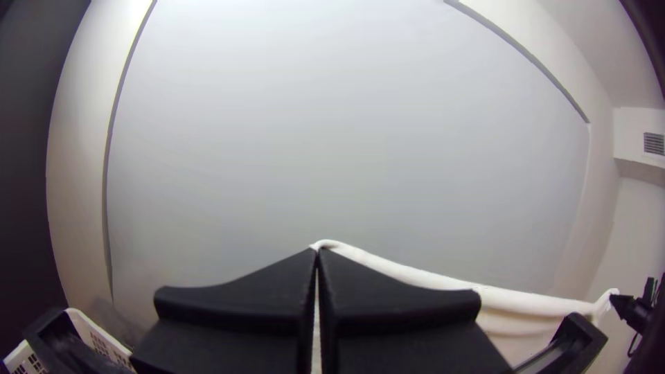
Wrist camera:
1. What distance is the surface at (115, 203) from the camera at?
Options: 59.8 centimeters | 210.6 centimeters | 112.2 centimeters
59.8 centimeters
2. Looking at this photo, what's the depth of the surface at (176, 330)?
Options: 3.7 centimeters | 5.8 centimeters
3.7 centimeters
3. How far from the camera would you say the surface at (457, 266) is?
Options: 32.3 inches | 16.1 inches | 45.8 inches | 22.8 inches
22.8 inches
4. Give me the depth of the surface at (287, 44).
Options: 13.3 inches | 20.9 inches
20.9 inches
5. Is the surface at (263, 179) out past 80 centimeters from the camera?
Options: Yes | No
No
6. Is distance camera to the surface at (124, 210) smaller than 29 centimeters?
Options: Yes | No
No
